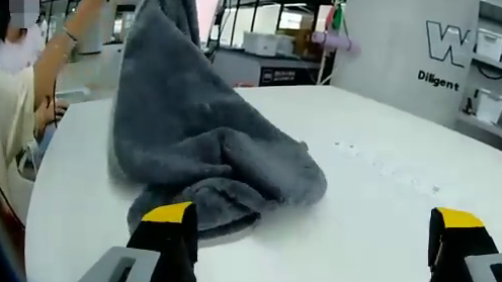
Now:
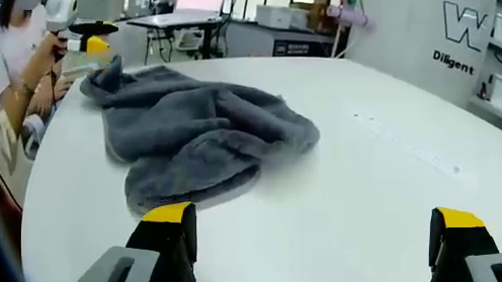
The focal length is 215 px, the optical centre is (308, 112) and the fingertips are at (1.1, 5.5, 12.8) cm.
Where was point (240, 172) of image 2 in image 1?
[237, 220]
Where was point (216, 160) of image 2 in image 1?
[214, 206]
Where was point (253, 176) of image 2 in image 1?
[251, 223]
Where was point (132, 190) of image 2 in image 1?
[134, 220]
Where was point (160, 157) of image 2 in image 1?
[162, 193]
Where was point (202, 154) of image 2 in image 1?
[202, 198]
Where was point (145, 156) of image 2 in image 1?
[147, 189]
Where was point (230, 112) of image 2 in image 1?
[234, 160]
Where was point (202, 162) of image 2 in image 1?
[202, 206]
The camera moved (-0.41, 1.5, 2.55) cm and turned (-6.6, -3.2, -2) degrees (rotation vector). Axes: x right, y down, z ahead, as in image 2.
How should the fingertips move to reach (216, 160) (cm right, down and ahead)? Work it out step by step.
Match in image 1: (214, 206)
Lens distortion: too large to triangulate
Estimated depth ≈ 19.1 cm
Right of the camera ≈ -9.0 cm
Down from the camera ≈ 4.7 cm
Offset = (right, down, depth) - fingertips = (-9.0, 4.7, 19.1) - (1.1, 5.5, 12.8) = (-10.1, -0.8, 6.3) cm
Would closing now pinch that exact spot? no
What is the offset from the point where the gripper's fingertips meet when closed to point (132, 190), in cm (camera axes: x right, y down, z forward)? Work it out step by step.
Match in image 1: (134, 220)
Lens distortion: too large to triangulate
Estimated depth ≈ 13.7 cm
Right of the camera ≈ -16.3 cm
Down from the camera ≈ 7.2 cm
Offset = (right, down, depth) - fingertips = (-16.3, 7.2, 13.7) - (1.1, 5.5, 12.8) = (-17.4, 1.7, 0.9) cm
Would closing now pinch that exact spot? no
